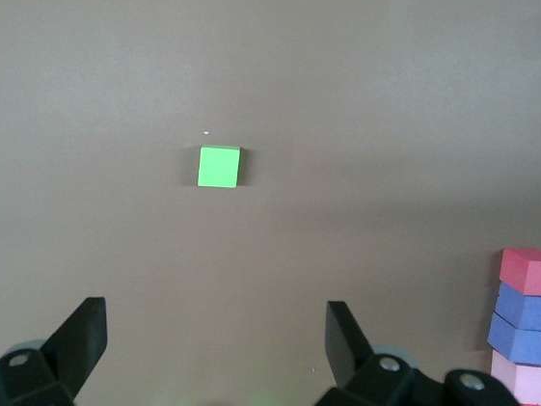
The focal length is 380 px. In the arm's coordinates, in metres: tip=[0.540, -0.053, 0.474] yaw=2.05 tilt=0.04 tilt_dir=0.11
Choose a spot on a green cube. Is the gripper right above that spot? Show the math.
Green cube: at (219, 167)
Going straight down, the gripper lands at: (238, 180)
Error right in the image ≈ -0.028 m
Error up in the image ≈ 0.028 m
Image right, in the arm's axes = (cos(yaw), sin(yaw)) = (cos(2.05), sin(2.05)) = (-0.461, 0.887)
Image up, in the arm's axes = (-sin(yaw), cos(yaw)) = (-0.887, -0.461)
Move = error right * image right + error up * image up = -0.028 * (-0.461, 0.887) + 0.028 * (-0.887, -0.461) = (-0.012, -0.038) m
New position = tip + move = (0.540, -0.053) + (-0.012, -0.038) = (0.528, -0.091) m
Length of the move = sqrt((-0.012)^2 + (-0.038)^2) = 0.040 m
Lined up (within 0.02 m)? 0.040 >= 0.02, so no
